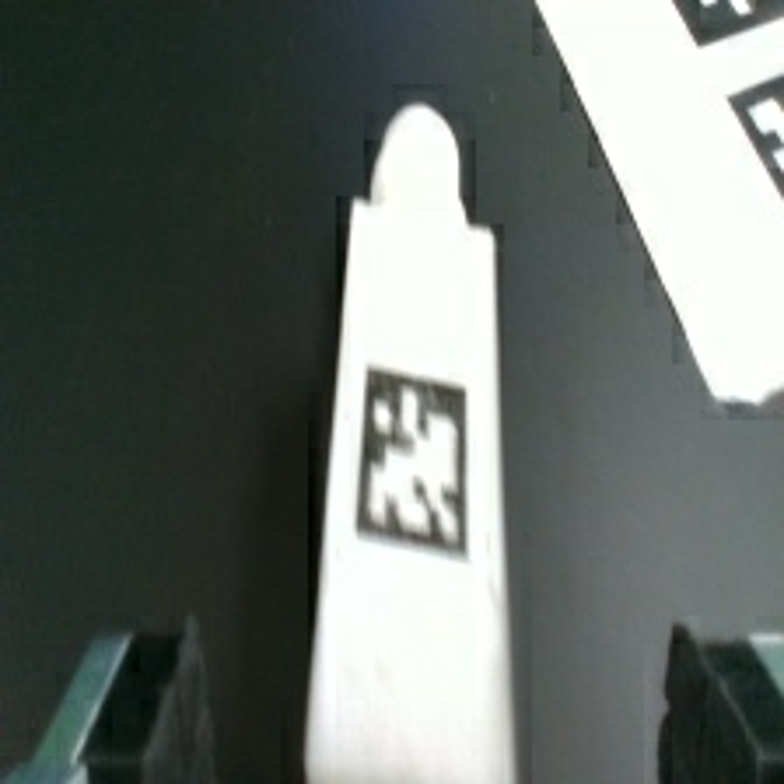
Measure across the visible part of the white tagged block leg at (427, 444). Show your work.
True span: about 3.1 cm
Endpoints: (334, 444), (498, 444)
Span in the image = 498 - 334 = 164 px
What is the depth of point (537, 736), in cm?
11.7
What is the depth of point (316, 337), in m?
0.145
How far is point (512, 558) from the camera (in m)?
0.130
